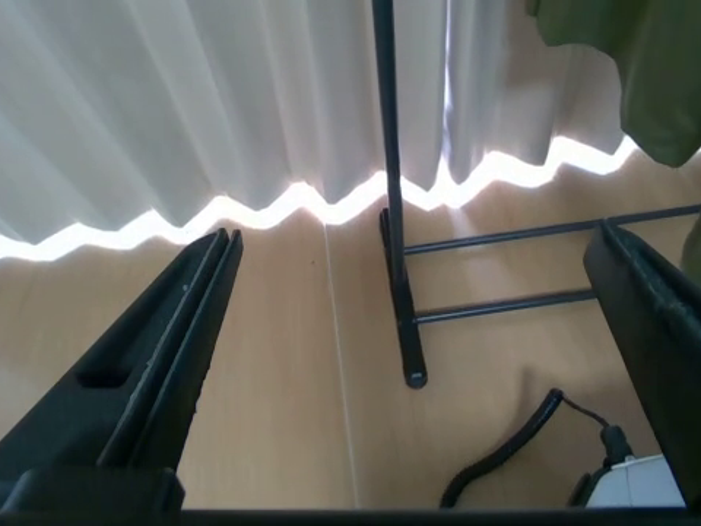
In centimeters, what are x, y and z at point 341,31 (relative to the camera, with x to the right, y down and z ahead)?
(-1.6, -38.6, 79.5)

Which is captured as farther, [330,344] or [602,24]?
[330,344]

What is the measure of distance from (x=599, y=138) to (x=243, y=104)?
2.490ft

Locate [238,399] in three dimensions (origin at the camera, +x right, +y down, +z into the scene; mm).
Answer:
(-203, 247, 882)

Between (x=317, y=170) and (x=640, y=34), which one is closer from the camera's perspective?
(x=640, y=34)

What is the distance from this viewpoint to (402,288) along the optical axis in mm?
919

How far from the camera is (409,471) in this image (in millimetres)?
768

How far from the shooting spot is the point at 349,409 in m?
0.837

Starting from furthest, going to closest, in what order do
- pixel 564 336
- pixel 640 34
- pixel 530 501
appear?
1. pixel 564 336
2. pixel 530 501
3. pixel 640 34

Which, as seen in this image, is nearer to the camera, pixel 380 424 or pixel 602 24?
pixel 602 24

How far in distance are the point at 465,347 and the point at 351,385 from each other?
218 millimetres

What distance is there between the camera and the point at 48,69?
2.567 ft

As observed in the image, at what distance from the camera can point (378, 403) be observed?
2.735ft

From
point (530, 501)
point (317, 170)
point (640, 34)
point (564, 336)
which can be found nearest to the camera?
point (640, 34)

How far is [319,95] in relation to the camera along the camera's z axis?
860 mm

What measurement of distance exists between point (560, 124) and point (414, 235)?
0.396 m

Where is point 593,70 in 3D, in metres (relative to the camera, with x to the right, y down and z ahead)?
(0.472, -0.374, 0.902)

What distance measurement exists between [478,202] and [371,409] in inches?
20.29

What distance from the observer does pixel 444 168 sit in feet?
3.422

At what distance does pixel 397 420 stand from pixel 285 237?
474mm

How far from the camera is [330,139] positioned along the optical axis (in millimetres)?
950

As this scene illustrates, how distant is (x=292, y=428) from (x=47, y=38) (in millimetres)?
725

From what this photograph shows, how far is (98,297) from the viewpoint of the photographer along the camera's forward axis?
1.058 meters
